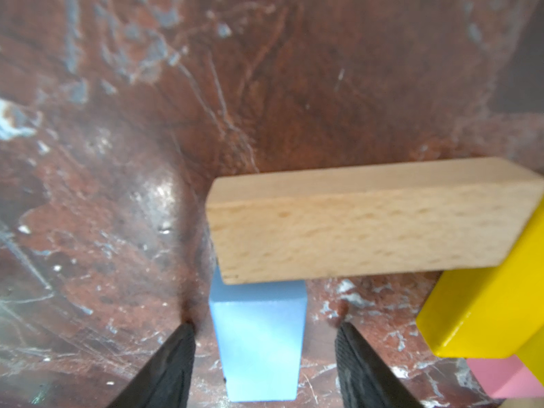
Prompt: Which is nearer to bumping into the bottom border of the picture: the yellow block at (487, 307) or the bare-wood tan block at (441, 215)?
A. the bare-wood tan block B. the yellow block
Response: B

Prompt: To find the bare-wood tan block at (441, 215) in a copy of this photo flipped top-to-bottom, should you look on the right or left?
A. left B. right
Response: B

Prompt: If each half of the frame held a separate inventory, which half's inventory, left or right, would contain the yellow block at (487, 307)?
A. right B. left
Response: A

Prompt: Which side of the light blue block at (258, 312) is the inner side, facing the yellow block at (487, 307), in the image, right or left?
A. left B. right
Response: B

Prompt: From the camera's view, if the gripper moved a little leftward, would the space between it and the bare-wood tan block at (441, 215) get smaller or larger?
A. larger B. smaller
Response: A

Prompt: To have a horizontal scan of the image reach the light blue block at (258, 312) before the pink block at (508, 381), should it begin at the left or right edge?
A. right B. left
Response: B

